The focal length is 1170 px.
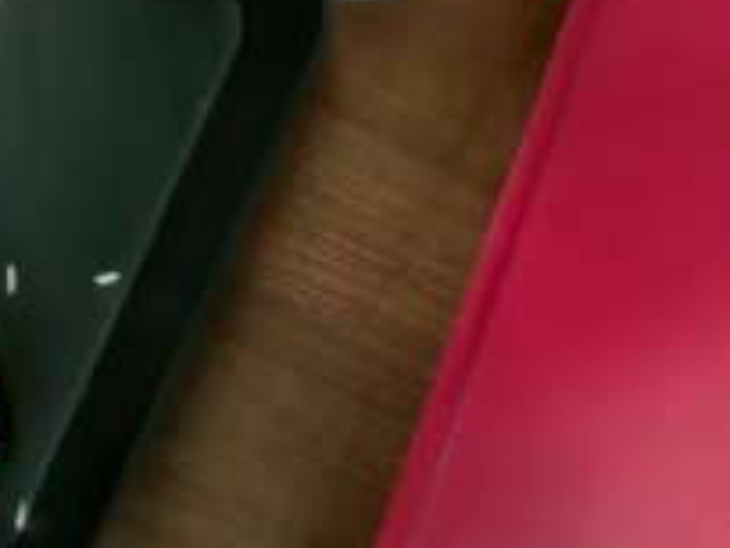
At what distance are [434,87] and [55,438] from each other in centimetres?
13.7

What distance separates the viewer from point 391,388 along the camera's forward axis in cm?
32.2

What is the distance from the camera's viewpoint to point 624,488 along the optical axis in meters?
0.348

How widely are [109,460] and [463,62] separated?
142mm

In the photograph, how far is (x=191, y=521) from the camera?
0.307 meters

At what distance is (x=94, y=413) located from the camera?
0.941 feet

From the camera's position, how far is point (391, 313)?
320mm

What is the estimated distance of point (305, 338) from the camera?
31.3 centimetres

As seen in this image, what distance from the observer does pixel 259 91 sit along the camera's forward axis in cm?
28.3

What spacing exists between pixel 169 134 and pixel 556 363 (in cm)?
12.8

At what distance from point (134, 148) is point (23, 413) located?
0.236 ft

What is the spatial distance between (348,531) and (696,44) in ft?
0.563

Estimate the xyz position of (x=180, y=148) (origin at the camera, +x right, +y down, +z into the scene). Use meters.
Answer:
(-0.047, -0.032, 0.294)

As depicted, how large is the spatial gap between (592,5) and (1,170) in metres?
0.169

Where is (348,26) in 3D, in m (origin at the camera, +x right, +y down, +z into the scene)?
(-0.005, -0.066, 0.309)

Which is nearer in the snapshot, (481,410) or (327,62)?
(327,62)

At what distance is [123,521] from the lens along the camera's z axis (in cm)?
30.1

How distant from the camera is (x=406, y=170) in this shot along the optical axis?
12.52 inches

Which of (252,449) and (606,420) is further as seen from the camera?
(606,420)

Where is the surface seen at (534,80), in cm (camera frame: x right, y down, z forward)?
(4.7, -5.5, 32.9)

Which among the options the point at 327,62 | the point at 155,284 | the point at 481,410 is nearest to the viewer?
the point at 155,284

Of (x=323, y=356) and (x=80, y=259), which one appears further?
(x=323, y=356)

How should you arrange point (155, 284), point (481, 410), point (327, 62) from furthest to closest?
point (481, 410) > point (327, 62) > point (155, 284)
